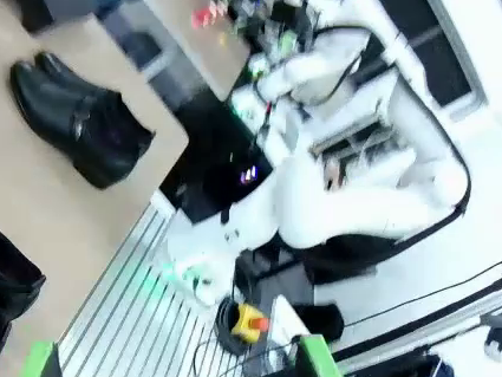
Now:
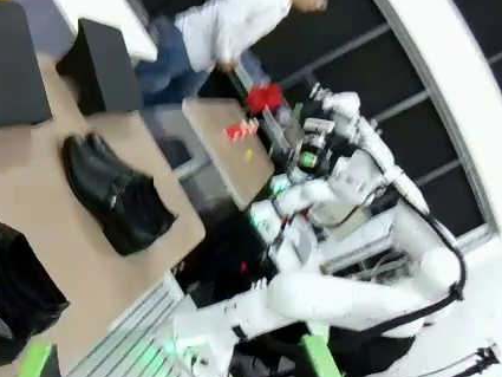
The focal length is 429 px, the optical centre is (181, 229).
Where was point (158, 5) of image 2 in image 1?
out of view
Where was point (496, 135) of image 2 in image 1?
[477, 2]
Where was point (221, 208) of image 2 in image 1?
[200, 99]
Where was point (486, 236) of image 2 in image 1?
[473, 105]
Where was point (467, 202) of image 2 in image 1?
[452, 72]
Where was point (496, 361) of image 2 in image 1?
out of view
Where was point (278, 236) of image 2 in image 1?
[263, 125]
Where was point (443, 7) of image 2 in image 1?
out of view
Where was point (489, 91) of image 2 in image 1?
out of view
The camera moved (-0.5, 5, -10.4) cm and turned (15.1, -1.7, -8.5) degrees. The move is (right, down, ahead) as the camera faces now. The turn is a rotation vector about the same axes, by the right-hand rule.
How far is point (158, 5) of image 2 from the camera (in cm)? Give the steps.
Same point in image 1: out of view, so can't triangulate
Depth by eye ≈ 445.1 cm
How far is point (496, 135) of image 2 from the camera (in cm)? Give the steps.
Same point in image 1: (477, 2)
Lens distortion: too large to triangulate
Depth by eye ≈ 316.9 cm
